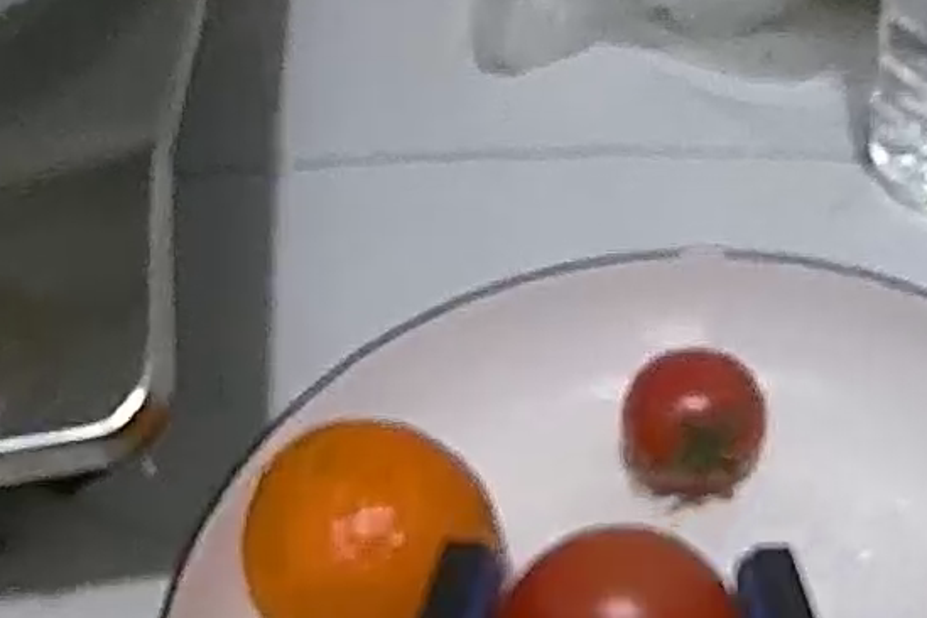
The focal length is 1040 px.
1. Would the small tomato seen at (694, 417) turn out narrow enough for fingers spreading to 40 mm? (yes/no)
yes
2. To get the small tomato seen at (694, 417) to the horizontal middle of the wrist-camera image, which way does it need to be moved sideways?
left
